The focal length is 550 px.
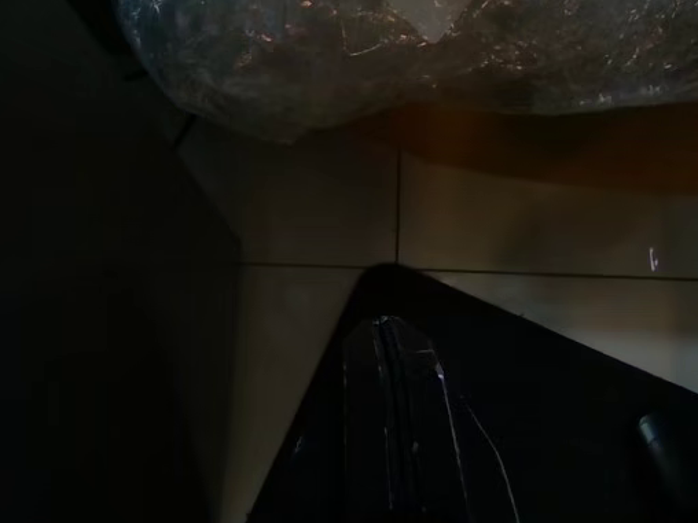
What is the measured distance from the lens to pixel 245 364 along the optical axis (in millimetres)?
652

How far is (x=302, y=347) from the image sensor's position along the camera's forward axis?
2.158 ft

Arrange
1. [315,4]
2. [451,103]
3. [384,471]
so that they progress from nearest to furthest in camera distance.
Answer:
1. [384,471]
2. [315,4]
3. [451,103]

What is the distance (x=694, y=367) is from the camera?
0.62m

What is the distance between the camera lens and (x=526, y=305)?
0.65 meters

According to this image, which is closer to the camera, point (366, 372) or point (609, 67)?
point (366, 372)

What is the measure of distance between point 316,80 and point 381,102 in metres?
0.06

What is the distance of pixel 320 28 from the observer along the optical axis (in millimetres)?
341

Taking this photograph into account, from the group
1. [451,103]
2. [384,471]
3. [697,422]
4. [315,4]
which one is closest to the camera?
[384,471]

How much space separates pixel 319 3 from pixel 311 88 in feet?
0.19

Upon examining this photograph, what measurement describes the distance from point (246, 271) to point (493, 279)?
1.012 ft

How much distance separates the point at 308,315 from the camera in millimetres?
671

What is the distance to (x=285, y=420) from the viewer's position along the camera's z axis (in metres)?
0.63

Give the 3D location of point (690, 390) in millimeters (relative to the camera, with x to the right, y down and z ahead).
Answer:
(386, 146, 613)

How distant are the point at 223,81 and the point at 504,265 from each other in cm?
42.6

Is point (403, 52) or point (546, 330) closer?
point (403, 52)

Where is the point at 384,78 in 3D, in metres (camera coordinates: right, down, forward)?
(0.024, -0.122, 0.368)

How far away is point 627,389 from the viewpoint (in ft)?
2.03

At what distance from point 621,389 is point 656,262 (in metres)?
0.16

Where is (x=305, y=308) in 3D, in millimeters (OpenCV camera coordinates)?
(-53, 58, 674)

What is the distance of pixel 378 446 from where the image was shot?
7.4cm

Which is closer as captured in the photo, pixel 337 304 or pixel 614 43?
pixel 614 43
